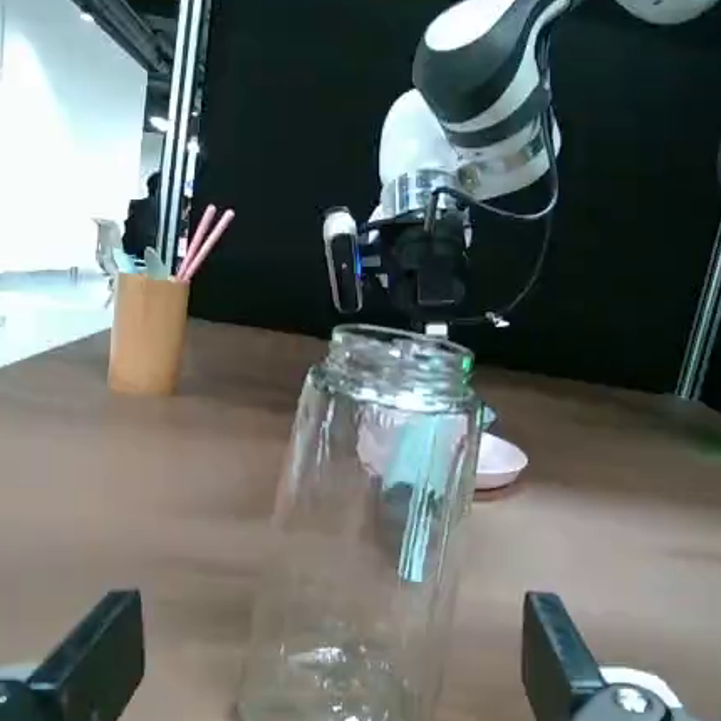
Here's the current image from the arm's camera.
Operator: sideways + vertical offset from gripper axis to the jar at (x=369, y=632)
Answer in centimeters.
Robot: right 0.6 and down 5.7
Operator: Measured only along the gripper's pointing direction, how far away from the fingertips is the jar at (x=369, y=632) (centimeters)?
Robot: 9.3
